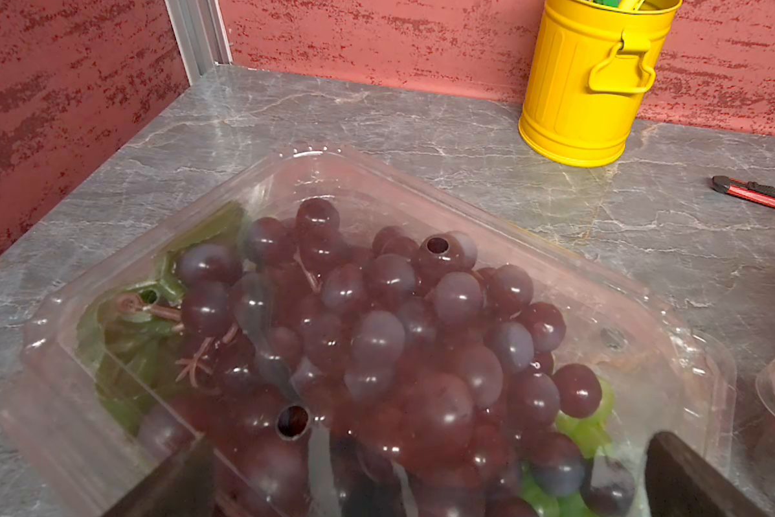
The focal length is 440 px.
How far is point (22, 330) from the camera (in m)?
0.22
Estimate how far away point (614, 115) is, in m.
0.32
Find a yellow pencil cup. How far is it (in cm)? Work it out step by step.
Pixel: (596, 54)
Opposite edges: (580, 165), (611, 7)
Span in the image = √((611 − 580)² + (165 − 7)²) = 161 px
Actual span ≈ 11.2 cm
Distance = focal length × actual span ÷ span in the image = 440 × 11.2 ÷ 161 = 30.6 cm
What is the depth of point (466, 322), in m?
0.15
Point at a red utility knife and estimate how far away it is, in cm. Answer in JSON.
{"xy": [755, 192], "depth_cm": 32.7}
